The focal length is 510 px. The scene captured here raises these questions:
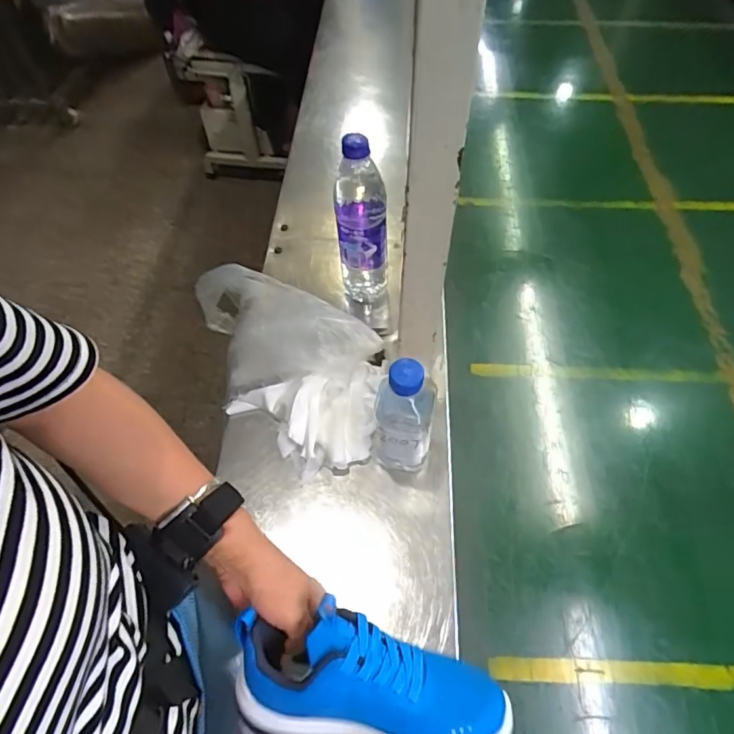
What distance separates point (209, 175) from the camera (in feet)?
6.063

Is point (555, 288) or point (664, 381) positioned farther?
point (555, 288)

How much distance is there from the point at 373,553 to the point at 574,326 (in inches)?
16.63

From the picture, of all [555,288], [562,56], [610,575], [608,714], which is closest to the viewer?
[608,714]

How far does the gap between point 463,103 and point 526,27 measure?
0.986 meters

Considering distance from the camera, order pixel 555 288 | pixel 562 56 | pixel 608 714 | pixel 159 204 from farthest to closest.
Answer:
pixel 159 204
pixel 562 56
pixel 555 288
pixel 608 714

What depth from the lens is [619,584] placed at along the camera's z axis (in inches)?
20.64

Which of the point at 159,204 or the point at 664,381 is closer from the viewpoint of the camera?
the point at 664,381

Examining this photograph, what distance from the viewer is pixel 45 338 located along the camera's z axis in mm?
276

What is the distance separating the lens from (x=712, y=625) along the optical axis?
1.643 ft

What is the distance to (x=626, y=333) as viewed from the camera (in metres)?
0.713

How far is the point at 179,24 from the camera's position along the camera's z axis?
145.5 centimetres

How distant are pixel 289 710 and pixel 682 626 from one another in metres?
0.391

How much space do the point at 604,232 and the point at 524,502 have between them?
18.09 inches

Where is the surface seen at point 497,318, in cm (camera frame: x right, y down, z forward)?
(18.2, -6.7, 71.7)

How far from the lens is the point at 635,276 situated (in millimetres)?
759

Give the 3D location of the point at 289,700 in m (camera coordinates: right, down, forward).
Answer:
(-0.056, 0.242, 0.368)

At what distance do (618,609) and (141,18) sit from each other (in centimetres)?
233.3

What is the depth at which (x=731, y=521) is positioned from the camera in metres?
0.549

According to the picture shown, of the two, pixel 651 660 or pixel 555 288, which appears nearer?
pixel 651 660

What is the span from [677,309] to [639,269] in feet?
0.267

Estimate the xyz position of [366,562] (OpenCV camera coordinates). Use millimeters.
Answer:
(-1, 205, 532)

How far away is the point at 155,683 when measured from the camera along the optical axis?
14.17 inches
